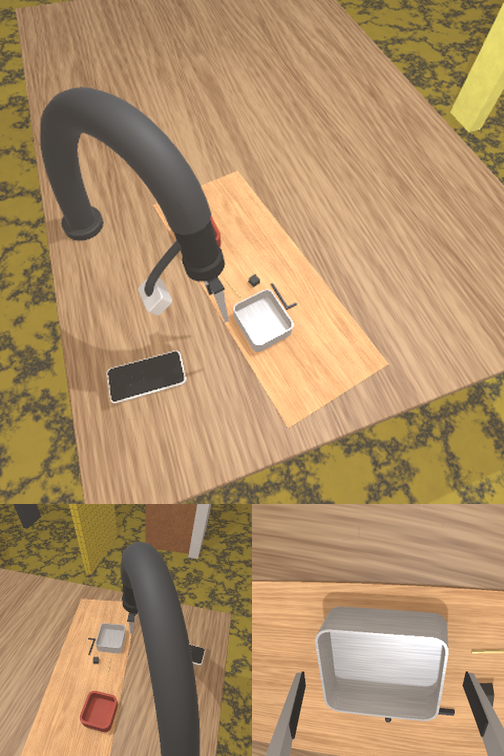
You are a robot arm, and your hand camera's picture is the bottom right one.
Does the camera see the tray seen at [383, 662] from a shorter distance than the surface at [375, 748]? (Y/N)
Y
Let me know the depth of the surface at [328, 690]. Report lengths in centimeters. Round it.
29 centimeters from the camera.
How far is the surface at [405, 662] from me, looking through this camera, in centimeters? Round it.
I'd say 29 centimeters.
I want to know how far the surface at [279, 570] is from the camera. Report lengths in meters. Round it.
I'd say 0.26 meters.
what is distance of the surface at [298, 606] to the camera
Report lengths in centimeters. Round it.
Approximately 27 centimeters.
